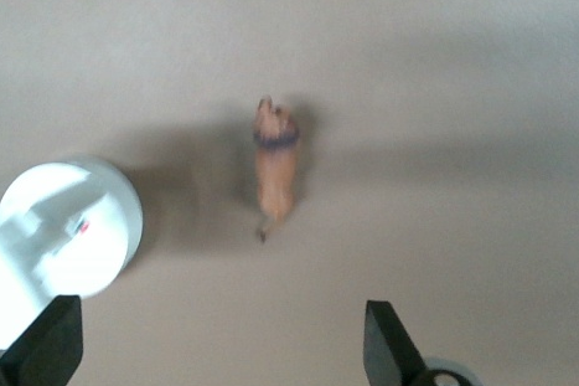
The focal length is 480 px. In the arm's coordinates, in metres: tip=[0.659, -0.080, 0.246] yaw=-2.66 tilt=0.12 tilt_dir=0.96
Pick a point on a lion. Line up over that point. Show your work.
Lion: at (275, 169)
Spot straight below the gripper: (268, 192)
Gap right in the image ≈ 0.007 m
Gap up in the image ≈ 0.019 m
Image right, in the arm's axes = (cos(yaw), sin(yaw)) = (cos(-2.66), sin(-2.66)) = (-0.886, -0.463)
Image up, in the arm's axes = (-sin(yaw), cos(yaw)) = (0.463, -0.886)
Move = gap right × image right + gap up × image up = 0.007 × (-0.886, -0.463) + 0.019 × (0.463, -0.886) = (0.003, -0.020) m
Goal = tip + move = (0.659, -0.080) + (0.003, -0.020) = (0.662, -0.100) m
Distance to move = √(0.003² + (-0.020)²) = 0.02022 m
Lined up to begin with (within 0.02 m)? 0.02022 ≥ 0.02, so no
